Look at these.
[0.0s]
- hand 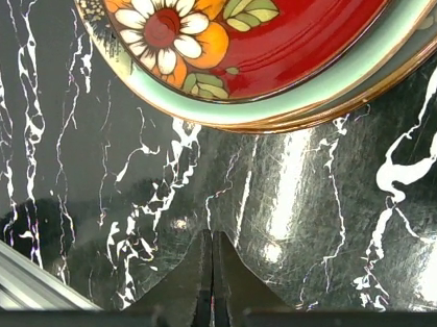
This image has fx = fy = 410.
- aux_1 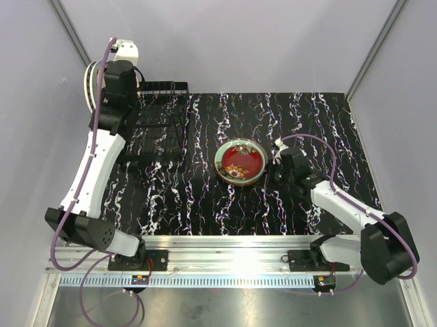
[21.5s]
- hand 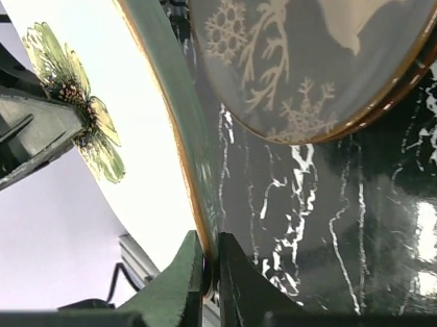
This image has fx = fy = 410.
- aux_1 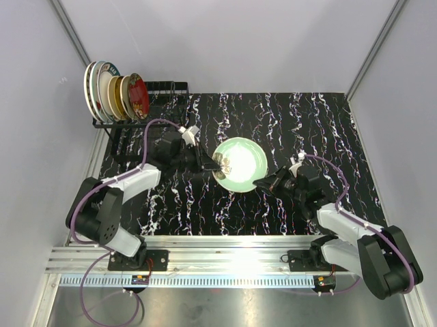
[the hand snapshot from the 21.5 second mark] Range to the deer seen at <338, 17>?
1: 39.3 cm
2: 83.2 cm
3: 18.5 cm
3: 18.5 cm
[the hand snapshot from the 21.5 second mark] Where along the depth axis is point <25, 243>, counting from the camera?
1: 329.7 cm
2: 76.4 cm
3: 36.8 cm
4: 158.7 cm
2: 76.4 cm
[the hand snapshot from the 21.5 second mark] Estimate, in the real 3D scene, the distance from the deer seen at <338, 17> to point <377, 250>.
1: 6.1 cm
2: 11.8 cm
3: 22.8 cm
2: 11.8 cm
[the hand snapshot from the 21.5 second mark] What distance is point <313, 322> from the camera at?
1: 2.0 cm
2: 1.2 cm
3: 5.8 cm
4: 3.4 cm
4: 3.4 cm
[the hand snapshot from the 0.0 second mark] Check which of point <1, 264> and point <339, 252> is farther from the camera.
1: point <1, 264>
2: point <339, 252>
1: point <1, 264>
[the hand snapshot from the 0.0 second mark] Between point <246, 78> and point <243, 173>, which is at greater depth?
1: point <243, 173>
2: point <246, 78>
1: point <243, 173>
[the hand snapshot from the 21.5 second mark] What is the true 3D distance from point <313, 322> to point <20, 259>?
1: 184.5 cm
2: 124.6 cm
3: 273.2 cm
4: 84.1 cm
4: 84.1 cm
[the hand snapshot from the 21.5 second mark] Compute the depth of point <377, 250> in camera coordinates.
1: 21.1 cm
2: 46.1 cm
1: 21.1 cm
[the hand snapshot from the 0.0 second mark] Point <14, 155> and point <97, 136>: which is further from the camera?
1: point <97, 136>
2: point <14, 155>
2: point <14, 155>
